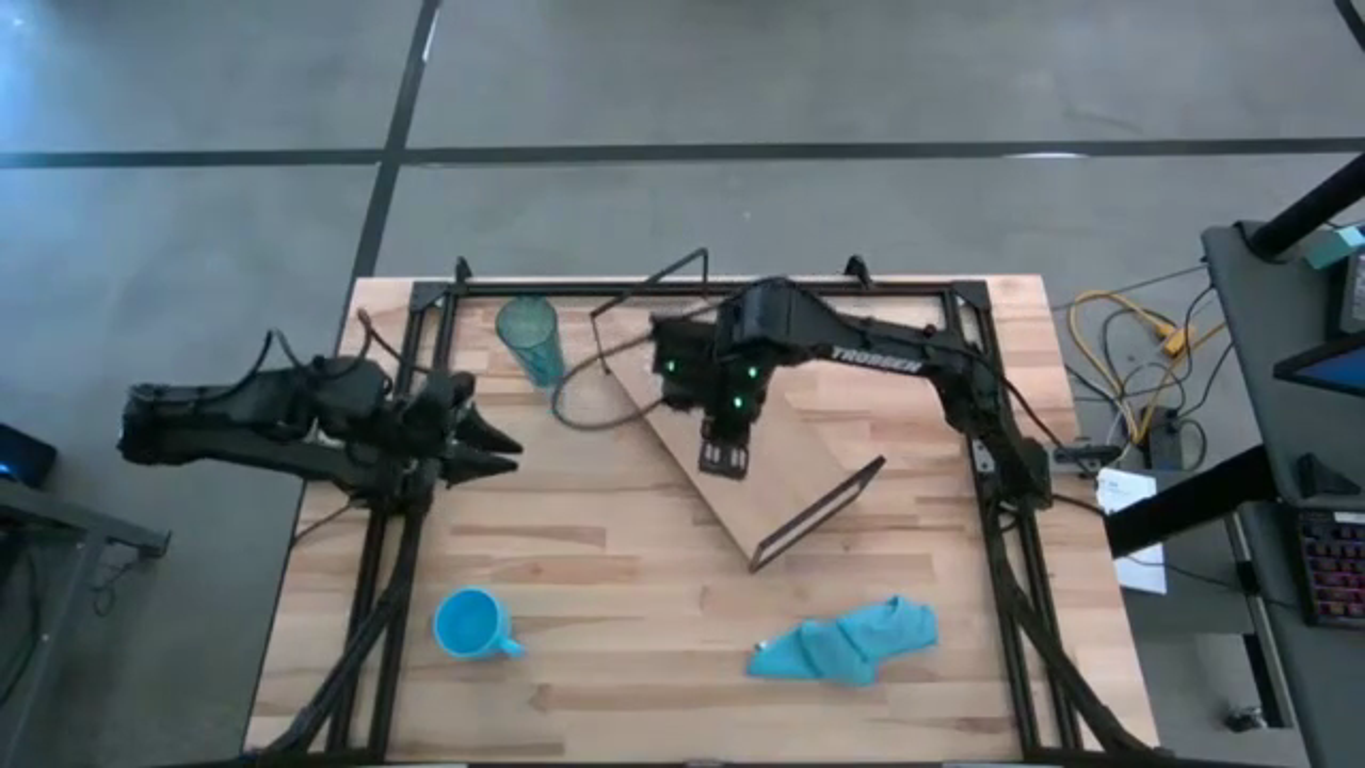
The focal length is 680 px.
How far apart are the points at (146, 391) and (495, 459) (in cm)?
38.5
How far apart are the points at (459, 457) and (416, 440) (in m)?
0.051
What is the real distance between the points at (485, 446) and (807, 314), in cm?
40.3
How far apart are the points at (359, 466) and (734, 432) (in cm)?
50.3
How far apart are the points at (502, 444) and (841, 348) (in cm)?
40.0
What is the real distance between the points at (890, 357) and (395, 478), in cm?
67.3
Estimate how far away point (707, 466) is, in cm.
74.5
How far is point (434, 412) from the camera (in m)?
0.708
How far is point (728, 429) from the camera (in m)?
0.773
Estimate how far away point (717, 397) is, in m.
0.767
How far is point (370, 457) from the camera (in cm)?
91.1
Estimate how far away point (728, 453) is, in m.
0.749
